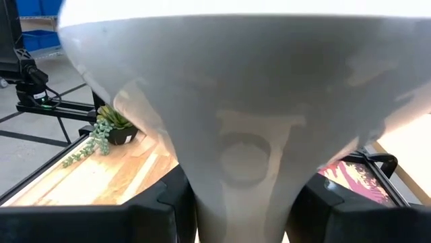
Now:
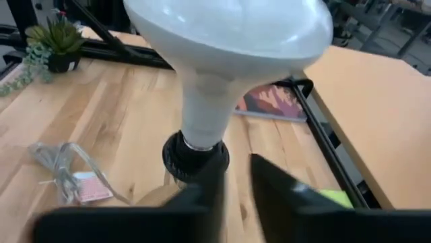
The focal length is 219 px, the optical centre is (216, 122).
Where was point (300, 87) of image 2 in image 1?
[378, 164]
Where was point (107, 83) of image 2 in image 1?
[157, 155]
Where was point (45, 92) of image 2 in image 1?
[100, 163]
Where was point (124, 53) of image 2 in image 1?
hidden
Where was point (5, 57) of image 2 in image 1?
[79, 130]
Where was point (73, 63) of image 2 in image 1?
[130, 136]
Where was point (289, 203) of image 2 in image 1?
on the gripper
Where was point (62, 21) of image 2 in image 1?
hidden
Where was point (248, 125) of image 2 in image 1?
hidden
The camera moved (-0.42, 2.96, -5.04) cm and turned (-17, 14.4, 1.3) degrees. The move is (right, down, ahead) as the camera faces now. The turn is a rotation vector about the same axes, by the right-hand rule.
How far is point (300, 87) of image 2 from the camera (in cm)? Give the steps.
In image 1: (378, 164)
Lens distortion: small
Corrected for the turn = (378, 164) rotated by (17, -14.4, -1.3) degrees = (304, 94)
Parallax in y = 94 − 87 = 7 px, too small to triangulate
Depth ≈ 66.8 cm
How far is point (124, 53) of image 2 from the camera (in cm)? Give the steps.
In image 1: hidden, so can't triangulate
Depth ≈ 57.5 cm
